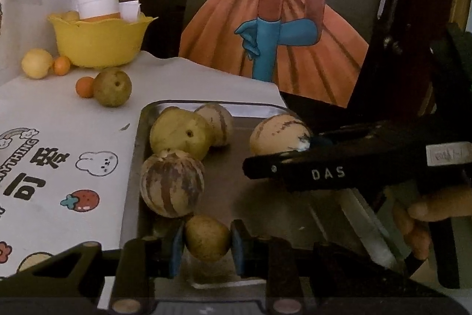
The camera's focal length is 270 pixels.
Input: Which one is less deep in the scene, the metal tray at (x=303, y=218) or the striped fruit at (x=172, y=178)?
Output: striped fruit
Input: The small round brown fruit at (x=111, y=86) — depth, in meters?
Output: 0.315
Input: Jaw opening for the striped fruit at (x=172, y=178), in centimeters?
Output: 4.3
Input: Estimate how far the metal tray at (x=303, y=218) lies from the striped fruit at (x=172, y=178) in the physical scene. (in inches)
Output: 4.7
